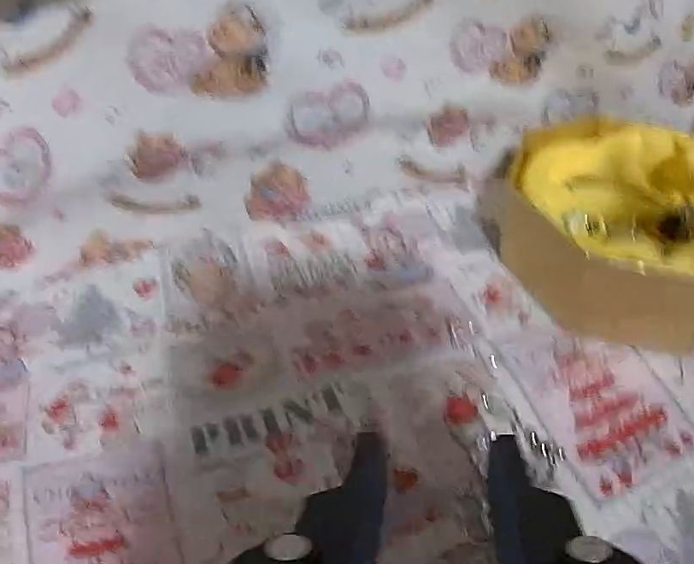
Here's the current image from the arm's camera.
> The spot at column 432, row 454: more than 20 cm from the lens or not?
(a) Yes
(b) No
b
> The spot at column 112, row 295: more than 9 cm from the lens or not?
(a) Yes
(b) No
a
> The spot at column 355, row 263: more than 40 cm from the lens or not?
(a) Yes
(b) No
b
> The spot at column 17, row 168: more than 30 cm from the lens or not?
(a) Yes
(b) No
b
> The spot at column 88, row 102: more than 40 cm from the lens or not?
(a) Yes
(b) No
b
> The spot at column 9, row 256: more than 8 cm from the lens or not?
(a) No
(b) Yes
b
